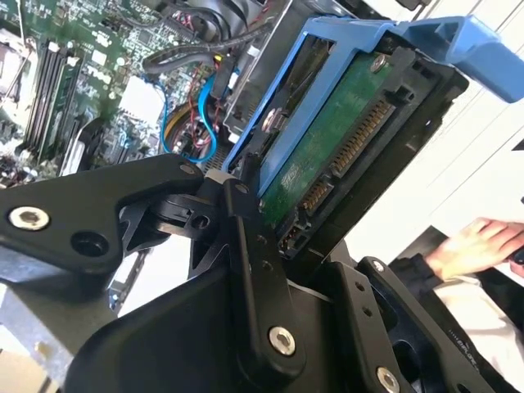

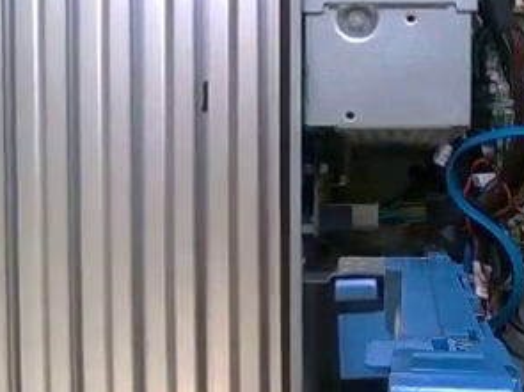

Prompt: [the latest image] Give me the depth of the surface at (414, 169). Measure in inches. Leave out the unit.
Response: 15.3

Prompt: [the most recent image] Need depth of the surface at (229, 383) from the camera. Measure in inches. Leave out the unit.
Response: 17.0

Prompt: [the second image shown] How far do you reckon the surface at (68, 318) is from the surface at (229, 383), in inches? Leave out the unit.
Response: 4.1

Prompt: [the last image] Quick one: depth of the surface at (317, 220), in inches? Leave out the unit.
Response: 11.4

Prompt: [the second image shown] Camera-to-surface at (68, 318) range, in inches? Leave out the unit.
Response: 17.5

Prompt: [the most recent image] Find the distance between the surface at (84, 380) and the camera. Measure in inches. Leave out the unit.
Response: 17.4

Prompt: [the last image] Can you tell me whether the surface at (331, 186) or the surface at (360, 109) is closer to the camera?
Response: surface at (360, 109)

